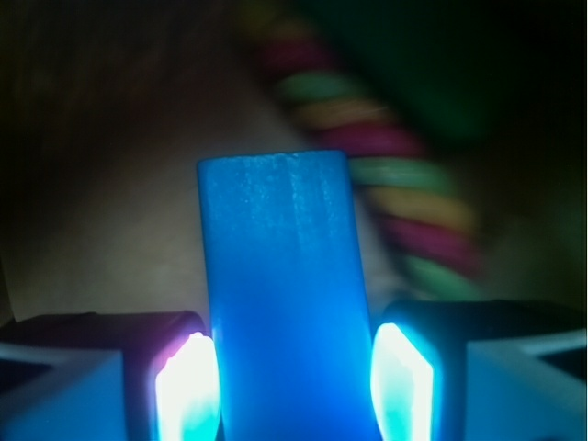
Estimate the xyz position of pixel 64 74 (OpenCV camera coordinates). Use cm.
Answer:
(-7.4, -5.2, 9.8)

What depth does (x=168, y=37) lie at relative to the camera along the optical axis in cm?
10.4

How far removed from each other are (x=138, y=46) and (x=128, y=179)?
0.157 ft

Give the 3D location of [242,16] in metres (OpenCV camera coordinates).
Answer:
(-0.012, -0.068, 0.095)

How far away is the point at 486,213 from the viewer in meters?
0.09

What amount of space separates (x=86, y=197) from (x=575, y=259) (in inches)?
6.38

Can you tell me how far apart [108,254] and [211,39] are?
0.08 metres

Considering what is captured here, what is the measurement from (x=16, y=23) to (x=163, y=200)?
76 millimetres

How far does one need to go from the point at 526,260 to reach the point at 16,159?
0.17 metres

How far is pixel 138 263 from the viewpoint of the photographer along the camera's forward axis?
9.6 cm

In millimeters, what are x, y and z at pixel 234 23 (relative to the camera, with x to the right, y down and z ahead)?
(-15, -67, 97)

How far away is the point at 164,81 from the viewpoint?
0.10m

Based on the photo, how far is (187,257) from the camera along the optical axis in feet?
0.32

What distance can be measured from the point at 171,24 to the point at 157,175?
54 millimetres

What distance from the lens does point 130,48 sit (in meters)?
0.10

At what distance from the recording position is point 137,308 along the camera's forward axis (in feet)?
0.31

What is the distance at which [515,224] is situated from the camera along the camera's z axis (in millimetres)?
93

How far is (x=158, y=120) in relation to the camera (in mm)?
102
